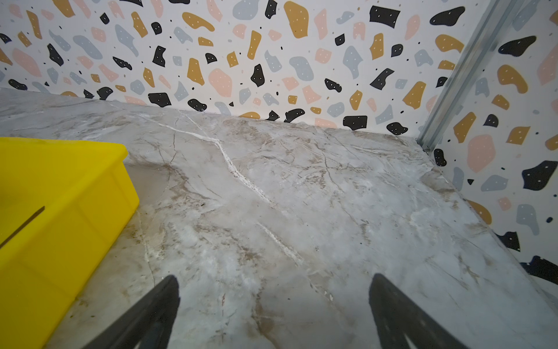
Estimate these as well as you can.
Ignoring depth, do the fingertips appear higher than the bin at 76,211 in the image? No.
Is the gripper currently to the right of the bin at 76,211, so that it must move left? Yes
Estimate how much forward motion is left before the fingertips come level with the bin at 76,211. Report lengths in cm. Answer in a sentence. Depth-wise, along the approach, the bin at 76,211 lies in front of the fingers by 6.5 cm.
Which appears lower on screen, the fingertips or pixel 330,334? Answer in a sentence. In the picture, pixel 330,334 appears lower than the fingertips.
